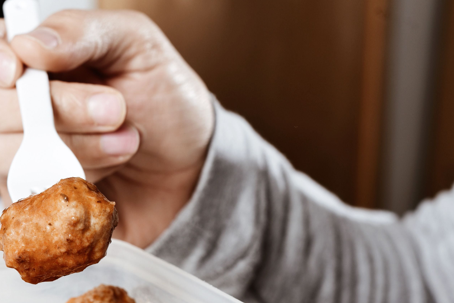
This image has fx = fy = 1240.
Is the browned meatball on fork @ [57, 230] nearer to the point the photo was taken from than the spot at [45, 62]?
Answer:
Yes.
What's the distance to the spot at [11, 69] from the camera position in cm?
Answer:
55.5
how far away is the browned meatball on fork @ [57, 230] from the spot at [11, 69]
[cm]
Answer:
12.3
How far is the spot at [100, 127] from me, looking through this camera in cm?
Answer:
57.2
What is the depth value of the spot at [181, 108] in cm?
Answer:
65.5
